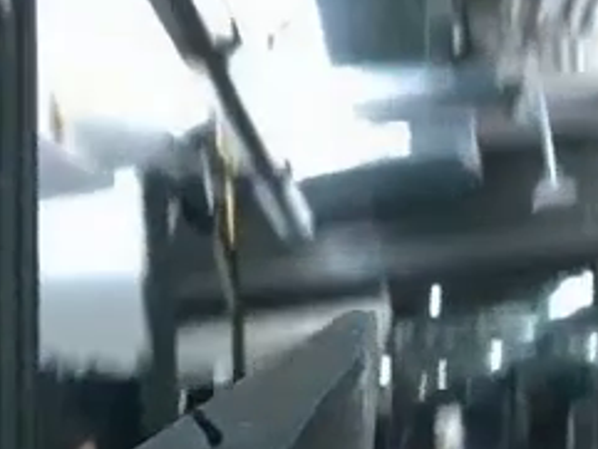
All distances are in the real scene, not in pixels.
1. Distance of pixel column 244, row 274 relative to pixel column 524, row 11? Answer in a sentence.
Going straight from pixel column 524, row 11 to pixel column 244, row 274 covers 5.3 feet.
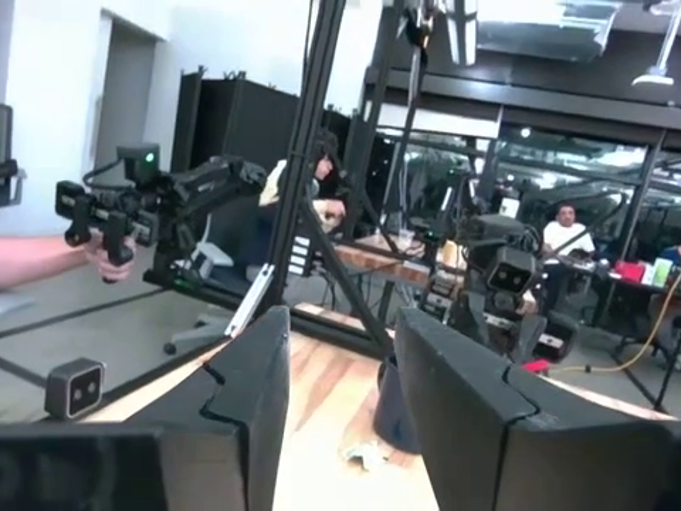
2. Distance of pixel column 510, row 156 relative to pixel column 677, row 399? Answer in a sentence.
Going straight from pixel column 677, row 399 to pixel column 510, row 156 covers 6.1 feet.
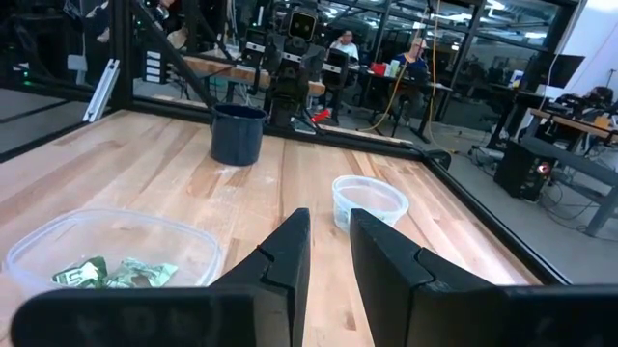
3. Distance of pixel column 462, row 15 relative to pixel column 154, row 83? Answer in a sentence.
Going straight from pixel column 154, row 83 to pixel column 462, row 15 covers 12.3 feet.
